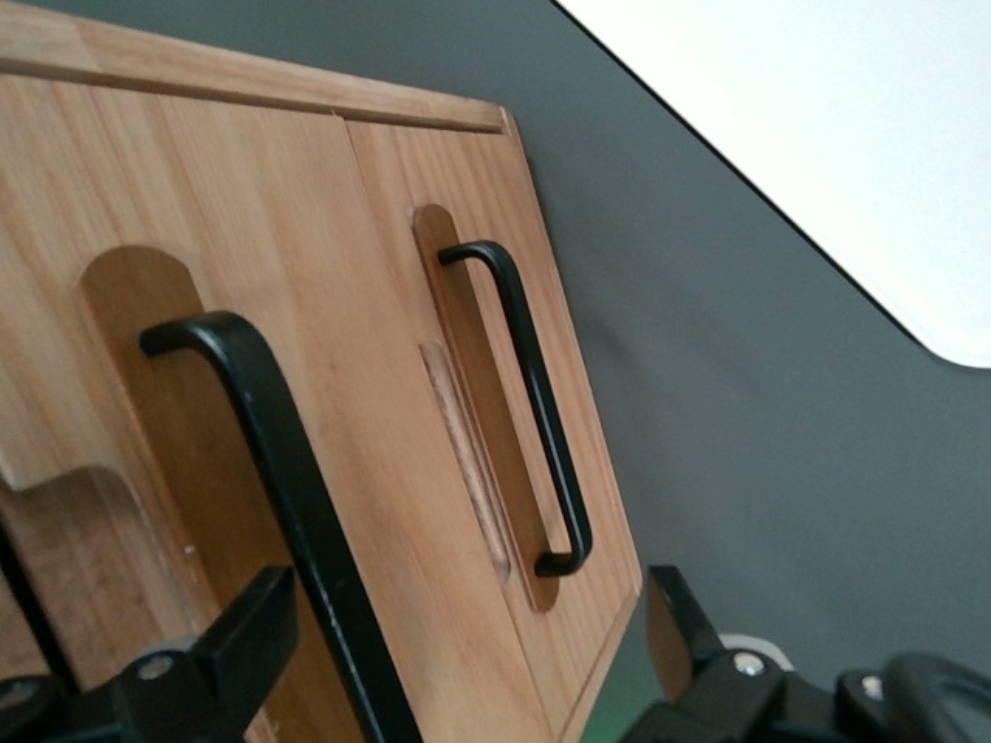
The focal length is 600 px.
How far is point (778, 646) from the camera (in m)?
0.401
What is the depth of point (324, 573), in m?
0.144
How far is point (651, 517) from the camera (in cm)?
41.8
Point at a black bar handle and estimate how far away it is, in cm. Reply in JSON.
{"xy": [225, 339], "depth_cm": 13.6}
